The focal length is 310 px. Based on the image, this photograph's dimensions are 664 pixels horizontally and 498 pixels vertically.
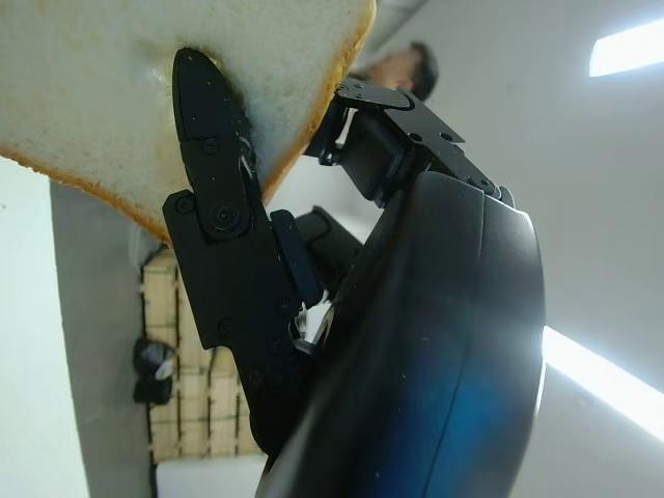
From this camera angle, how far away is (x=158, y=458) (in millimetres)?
3105

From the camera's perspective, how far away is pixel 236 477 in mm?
3242

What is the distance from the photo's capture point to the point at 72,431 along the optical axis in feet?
1.67

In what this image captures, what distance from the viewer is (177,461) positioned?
10.328ft

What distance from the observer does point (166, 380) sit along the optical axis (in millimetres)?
2993

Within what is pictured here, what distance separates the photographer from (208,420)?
10.485ft

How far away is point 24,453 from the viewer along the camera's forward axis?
0.39 m

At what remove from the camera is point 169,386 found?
9.887 ft
